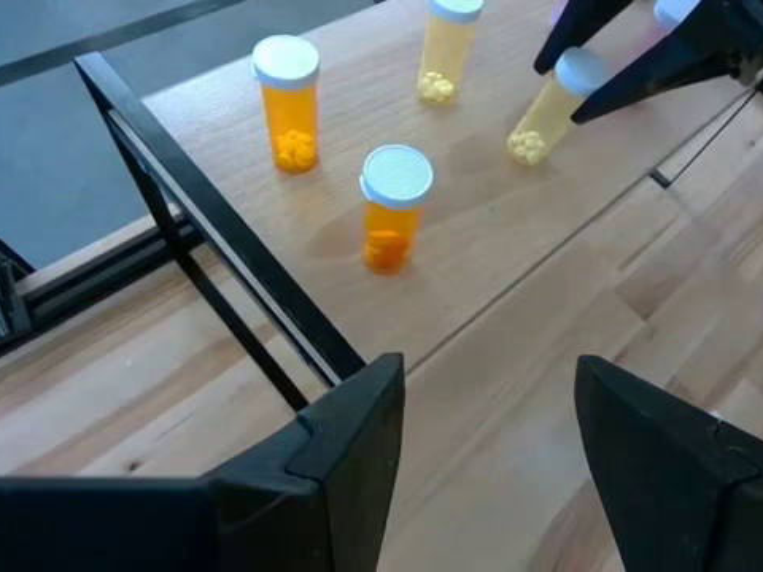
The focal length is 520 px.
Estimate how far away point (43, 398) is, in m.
0.321
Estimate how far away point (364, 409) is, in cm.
7.7
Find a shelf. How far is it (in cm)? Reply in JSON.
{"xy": [482, 223], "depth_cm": 26.3}
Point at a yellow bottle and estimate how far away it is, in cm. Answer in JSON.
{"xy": [542, 115], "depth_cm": 26.2}
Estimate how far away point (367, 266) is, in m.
0.239
